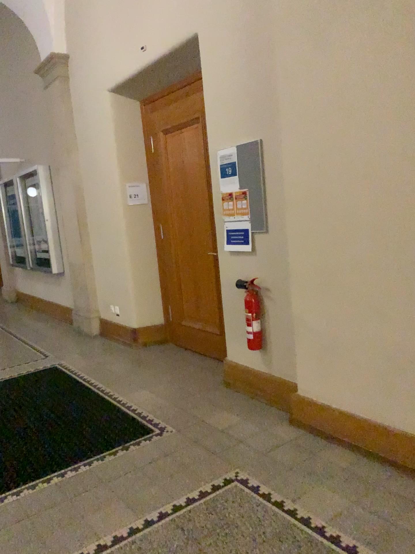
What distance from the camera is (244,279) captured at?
3.30m

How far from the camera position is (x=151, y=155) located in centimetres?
481

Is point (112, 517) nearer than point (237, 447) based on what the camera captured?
Yes

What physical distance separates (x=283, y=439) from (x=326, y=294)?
918mm

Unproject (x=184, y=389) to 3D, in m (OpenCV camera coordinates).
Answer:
(-0.18, 0.95, 3.68)

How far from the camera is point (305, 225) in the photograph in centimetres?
265

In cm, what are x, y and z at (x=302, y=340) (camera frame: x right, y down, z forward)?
(58, 42, 278)

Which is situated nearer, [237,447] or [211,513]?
[211,513]

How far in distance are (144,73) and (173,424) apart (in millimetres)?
2981

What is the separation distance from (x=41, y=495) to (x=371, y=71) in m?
2.68

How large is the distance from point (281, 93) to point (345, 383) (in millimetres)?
1695

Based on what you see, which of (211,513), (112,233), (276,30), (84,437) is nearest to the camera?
(211,513)

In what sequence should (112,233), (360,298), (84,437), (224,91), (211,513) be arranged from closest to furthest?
(211,513), (360,298), (84,437), (224,91), (112,233)

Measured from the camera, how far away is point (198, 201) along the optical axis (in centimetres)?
419

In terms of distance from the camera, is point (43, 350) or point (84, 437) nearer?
point (84, 437)

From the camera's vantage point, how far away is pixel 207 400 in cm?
343

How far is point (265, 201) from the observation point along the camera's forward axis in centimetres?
308

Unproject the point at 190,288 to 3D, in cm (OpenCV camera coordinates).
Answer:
(-16, 17, 453)

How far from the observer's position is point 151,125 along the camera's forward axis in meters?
4.75

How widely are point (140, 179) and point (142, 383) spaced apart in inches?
83.6

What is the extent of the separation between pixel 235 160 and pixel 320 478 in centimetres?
206

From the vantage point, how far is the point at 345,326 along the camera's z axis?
2.53 m

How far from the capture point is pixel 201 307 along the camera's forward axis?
14.5 feet
